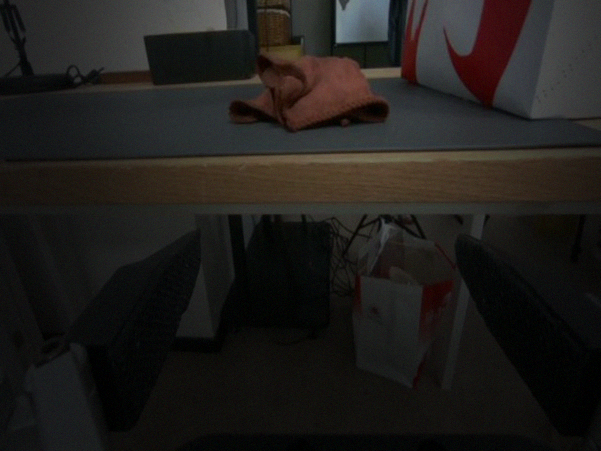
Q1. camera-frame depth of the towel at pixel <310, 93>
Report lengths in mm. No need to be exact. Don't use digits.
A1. Two hundred sixty-one millimetres

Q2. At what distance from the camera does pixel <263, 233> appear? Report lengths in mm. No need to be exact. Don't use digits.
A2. One thousand five hundred seventy millimetres

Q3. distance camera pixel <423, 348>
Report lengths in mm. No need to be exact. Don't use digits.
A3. Nine hundred forty-four millimetres

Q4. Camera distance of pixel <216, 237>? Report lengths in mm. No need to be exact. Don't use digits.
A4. One thousand one hundred forty-nine millimetres

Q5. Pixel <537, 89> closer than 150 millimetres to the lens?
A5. No

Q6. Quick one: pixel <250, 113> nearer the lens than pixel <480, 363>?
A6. Yes

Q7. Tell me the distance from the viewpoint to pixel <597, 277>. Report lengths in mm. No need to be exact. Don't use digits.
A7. One thousand three hundred sixty-three millimetres

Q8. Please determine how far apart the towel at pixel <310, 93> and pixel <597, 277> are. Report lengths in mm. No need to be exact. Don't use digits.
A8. One thousand seven hundred forty-seven millimetres

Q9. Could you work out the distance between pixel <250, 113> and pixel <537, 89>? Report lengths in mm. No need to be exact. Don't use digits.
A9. Two hundred thirty-two millimetres

